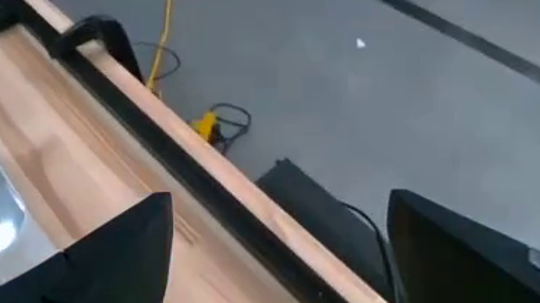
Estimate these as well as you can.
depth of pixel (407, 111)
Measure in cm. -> 156.4 centimeters
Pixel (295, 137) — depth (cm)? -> 151.2 centimeters
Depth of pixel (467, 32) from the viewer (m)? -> 1.780 meters
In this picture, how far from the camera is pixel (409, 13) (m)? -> 1.850 meters
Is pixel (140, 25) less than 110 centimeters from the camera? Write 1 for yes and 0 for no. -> 0
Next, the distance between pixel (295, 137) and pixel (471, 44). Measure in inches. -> 30.7 inches
